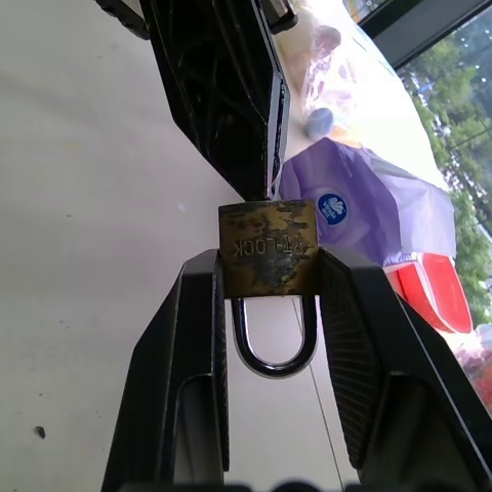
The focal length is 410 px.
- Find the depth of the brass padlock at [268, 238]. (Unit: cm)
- 9.7 cm or so.
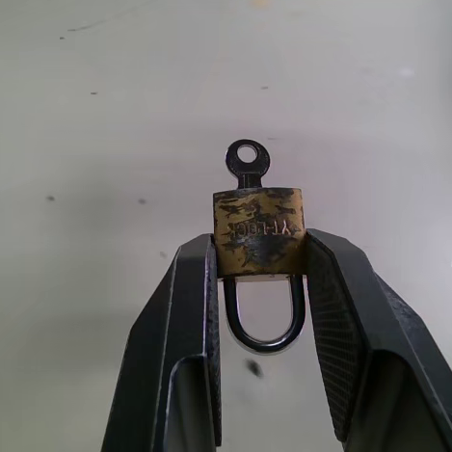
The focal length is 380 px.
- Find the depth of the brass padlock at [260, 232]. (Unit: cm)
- 9.5 cm or so.
